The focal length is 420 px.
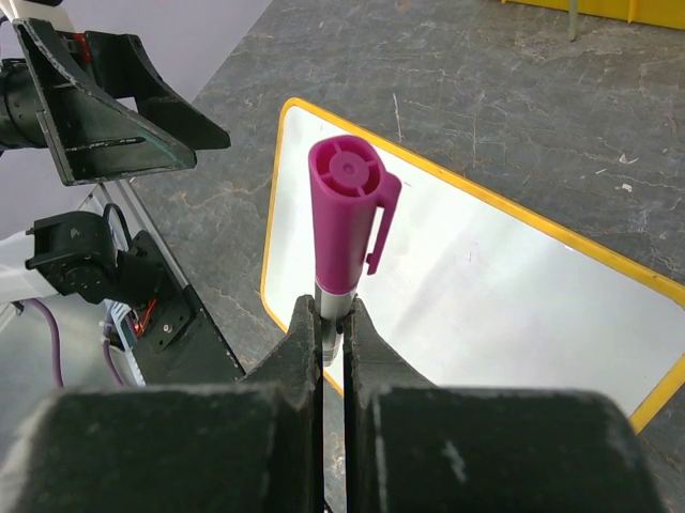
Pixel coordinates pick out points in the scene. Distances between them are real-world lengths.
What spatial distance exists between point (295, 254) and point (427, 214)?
5.84 inches

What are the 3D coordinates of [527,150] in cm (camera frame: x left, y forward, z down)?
(-16.5, 36.8, -9.5)

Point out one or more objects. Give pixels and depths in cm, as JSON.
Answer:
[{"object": "magenta cap", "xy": [348, 214], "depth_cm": 6.6}]

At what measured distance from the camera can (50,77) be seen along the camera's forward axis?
26.1 centimetres

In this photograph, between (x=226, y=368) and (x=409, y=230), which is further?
(x=226, y=368)

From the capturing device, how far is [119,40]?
0.336 meters

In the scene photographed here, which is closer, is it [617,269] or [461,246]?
[617,269]

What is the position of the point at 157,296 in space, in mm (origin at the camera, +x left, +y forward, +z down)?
(234, 534, 50)

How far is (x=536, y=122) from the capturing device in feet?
1.221

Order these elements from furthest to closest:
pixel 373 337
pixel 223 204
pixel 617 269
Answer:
pixel 223 204 > pixel 617 269 > pixel 373 337

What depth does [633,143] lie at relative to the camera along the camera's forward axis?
326mm

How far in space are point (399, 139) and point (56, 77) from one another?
303mm

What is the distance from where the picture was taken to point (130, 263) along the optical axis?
509 millimetres

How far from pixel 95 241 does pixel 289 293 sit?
232 millimetres

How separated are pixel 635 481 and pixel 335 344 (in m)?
0.113

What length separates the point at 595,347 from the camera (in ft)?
0.609

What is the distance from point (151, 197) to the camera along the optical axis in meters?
0.650

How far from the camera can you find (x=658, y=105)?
0.326 meters
